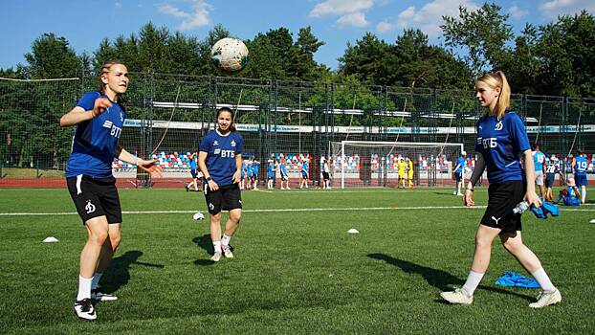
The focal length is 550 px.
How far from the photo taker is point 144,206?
17.1 metres

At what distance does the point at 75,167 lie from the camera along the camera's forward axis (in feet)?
16.5

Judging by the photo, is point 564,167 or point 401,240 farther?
point 564,167

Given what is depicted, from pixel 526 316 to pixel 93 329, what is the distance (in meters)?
3.62

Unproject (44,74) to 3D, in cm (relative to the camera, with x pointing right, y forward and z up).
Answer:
(-2668, 5819, 984)

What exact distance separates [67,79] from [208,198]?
27.6 m

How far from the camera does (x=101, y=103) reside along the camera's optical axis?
4492 mm

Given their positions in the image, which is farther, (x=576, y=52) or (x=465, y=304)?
(x=576, y=52)

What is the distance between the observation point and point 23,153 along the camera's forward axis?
115ft

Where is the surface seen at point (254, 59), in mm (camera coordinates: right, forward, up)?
(-4911, 63656, 12415)

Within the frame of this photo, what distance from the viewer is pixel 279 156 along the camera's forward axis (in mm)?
36125

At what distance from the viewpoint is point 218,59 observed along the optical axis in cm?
1492

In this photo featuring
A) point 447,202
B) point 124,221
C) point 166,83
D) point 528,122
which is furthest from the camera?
point 528,122

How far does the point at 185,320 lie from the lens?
4574 millimetres

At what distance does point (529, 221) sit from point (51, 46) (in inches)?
2402

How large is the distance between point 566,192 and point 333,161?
18.3m

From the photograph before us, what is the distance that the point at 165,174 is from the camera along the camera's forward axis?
36.8 metres

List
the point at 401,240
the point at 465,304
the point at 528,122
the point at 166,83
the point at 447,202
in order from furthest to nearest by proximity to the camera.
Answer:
the point at 528,122 → the point at 166,83 → the point at 447,202 → the point at 401,240 → the point at 465,304

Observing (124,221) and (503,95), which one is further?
(124,221)

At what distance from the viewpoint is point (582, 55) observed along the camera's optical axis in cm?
5775

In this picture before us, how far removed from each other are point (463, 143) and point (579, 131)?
9264mm

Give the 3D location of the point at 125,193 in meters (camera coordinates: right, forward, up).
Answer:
(-7.81, 25.11, -1.20)

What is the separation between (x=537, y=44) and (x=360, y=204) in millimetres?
52348
